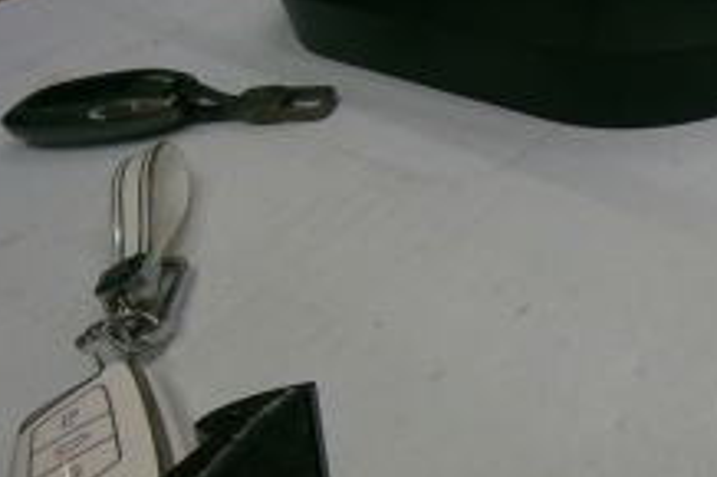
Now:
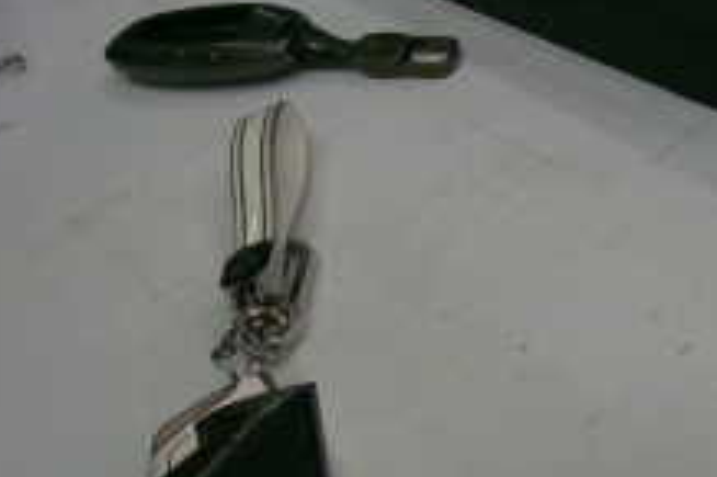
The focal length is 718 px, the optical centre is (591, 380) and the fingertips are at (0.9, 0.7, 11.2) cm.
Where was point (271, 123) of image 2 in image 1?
[151, 159]
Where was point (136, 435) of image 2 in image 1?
[8, 432]
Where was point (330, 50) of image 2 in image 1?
[218, 105]
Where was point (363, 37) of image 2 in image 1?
[247, 90]
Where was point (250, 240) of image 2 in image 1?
[126, 255]
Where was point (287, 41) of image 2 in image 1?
[175, 97]
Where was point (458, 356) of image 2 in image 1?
[319, 337]
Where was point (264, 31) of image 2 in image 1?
[154, 91]
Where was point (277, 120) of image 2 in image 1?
[157, 156]
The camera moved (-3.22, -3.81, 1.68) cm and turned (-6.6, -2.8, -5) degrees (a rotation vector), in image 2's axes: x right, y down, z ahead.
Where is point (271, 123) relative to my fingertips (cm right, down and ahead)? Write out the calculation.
In image 1: (151, 159)
Lens distortion: small
With the camera's turn undone = (151, 159) rotated by (6.6, 2.8, 5) degrees = (204, 35)
Parallax in y = 35 - 123 = -88 px
Pixels from centre = 35 - 380 = -345 px
Depth = (focal length * move down - pixels from centre * move ahead) / parallax = (718 * (-3.81) - (-345) * 1.68) / (-88) = (-2735.58 - (-579.6)) / (-88) = -2155.98 / (-88) = 24.5 cm
Right of the camera: about -11.0 cm
Down from the camera: about -8.9 cm
From the fingertips = (right, down, depth) - fingertips = (-11.0, -8.9, 24.5) - (0.9, 0.7, 11.2) = (-11.9, -9.6, 13.3) cm
Between the fingers? no
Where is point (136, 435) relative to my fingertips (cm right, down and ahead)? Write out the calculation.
In image 1: (8, 432)
Lens distortion: small
With the camera's turn undone = (8, 432) rotated by (6.6, 2.8, 5) degrees = (64, 301)
Parallax in y = 301 - 435 = -134 px
Pixels from centre = 301 - 380 = -79 px
Depth = (focal length * move down - pixels from centre * move ahead) / parallax = (718 * (-3.81) - (-79) * 1.68) / (-134) = (-2735.58 - (-132.72)) / (-134) = -2602.86 / (-134) = 19.4 cm
Right of the camera = (x - centre x) * depth / focal length = (136 - 591) * 19.4 / 718 = -12.3 cm
Down from the camera = (y - centre y) * depth / focal length = (435 - 380) * 19.4 / 718 = 1.5 cm
From the fingertips = (right, down, depth) - fingertips = (-12.3, 1.5, 19.4) - (0.9, 0.7, 11.2) = (-13.2, 0.8, 8.2) cm
Between the fingers? no
